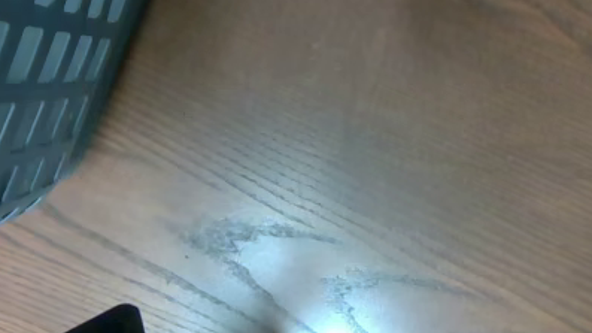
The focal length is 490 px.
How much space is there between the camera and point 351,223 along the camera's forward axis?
338 mm

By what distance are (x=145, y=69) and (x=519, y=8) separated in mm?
254

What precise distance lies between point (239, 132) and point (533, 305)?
24.1 centimetres

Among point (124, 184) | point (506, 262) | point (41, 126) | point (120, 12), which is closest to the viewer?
point (41, 126)

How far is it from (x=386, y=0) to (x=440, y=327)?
0.759ft

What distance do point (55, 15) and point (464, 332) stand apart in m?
0.313

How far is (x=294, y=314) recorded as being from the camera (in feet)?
1.161

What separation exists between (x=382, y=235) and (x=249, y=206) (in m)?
0.095

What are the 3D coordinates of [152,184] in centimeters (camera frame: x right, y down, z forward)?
(-9.8, 1.2, 35.6)

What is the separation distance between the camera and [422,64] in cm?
31.5

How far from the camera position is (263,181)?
13.52 inches

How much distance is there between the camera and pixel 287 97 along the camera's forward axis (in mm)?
333

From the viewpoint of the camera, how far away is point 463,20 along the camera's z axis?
12.07 inches

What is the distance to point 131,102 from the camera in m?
0.350

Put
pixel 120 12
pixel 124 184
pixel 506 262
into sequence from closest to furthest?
pixel 120 12 → pixel 506 262 → pixel 124 184

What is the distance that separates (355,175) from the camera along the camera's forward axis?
1.092 feet

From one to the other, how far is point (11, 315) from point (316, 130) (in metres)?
0.263

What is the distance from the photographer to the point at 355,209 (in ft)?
1.103

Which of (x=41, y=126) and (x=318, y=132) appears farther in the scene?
(x=318, y=132)

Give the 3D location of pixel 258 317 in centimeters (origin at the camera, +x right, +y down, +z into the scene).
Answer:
(-2.6, 10.9, 35.8)

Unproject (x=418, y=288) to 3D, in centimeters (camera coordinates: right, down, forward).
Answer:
(8.7, 8.7, 33.7)

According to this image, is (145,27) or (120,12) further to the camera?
(145,27)
